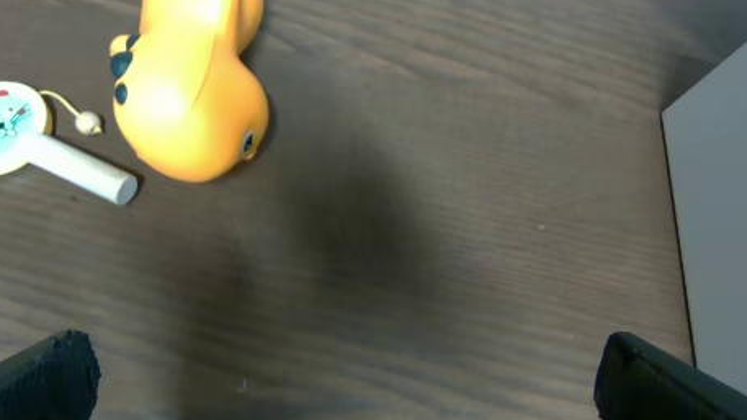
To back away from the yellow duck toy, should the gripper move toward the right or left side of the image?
right
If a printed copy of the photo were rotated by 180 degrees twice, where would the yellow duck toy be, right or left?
left
